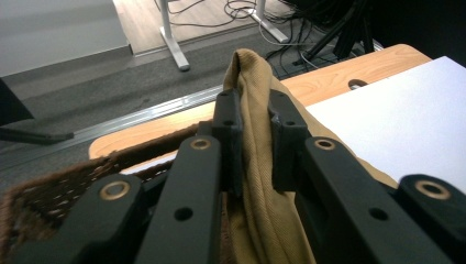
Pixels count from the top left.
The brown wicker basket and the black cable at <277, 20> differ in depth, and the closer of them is the brown wicker basket.
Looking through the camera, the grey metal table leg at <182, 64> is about 149 cm away.
